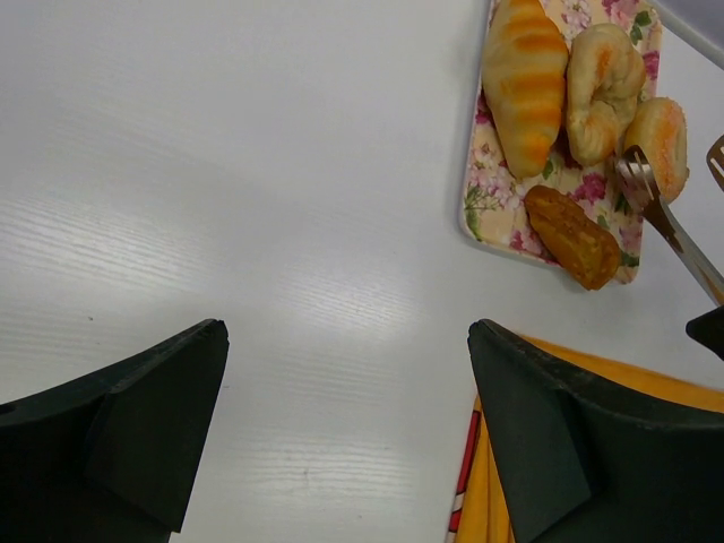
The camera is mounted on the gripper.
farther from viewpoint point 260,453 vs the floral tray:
floral tray
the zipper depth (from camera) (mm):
Not found
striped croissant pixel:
523,77
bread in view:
Yes
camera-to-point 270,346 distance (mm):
295
